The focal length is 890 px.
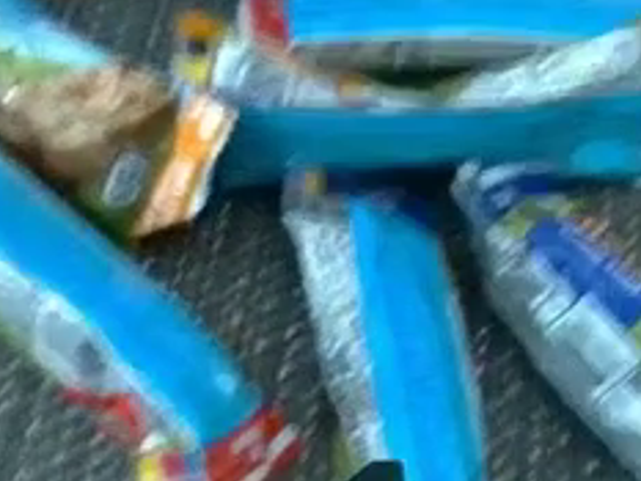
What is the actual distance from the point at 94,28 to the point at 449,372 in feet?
0.428

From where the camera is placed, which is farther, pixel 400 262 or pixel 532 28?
pixel 532 28

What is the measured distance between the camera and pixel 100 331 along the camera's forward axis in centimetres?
16.7

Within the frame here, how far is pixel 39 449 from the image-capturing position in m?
0.191

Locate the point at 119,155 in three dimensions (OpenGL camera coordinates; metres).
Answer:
(-0.042, 0.017, -0.201)

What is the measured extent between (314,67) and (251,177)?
3.1 cm

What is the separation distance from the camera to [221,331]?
0.204m

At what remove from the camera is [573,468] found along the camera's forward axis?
190 mm

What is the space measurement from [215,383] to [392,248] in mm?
50

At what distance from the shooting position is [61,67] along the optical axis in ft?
0.666

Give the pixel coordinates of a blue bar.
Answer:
(436, 438)

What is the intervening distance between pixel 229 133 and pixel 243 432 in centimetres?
6.9

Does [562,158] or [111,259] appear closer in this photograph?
[111,259]

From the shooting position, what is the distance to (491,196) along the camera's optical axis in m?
0.203

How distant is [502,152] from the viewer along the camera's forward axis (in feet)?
0.684

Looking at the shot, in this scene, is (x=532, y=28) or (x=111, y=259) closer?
(x=111, y=259)

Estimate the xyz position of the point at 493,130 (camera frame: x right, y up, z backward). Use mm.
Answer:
(40, 25, -205)

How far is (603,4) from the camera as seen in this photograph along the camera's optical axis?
0.227m
